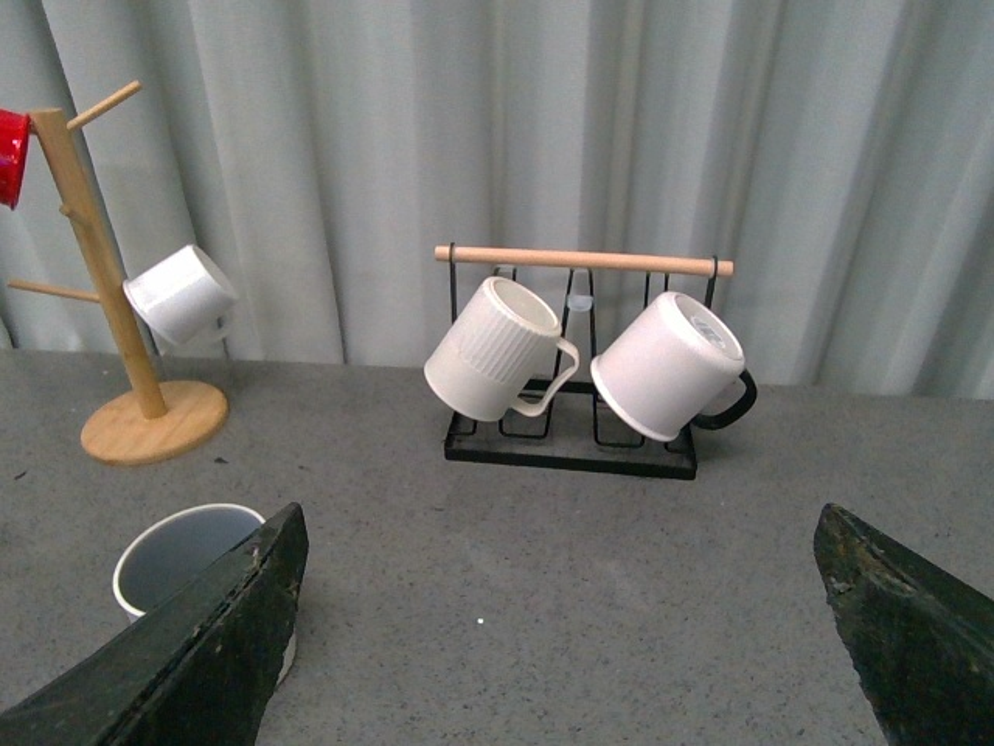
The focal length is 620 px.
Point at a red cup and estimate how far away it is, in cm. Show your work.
Location: (16, 125)
Edge pixels: (14, 114), (14, 207)
Size in the image = 207 − 114 = 93 px
Real size ≈ 6.7 cm
Depth = focal length × real size / size in the image = 620 × 6.7 / 93 = 44.7 cm
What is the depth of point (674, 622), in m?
0.415
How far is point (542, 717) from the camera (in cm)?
35.9
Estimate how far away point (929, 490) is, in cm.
53.1
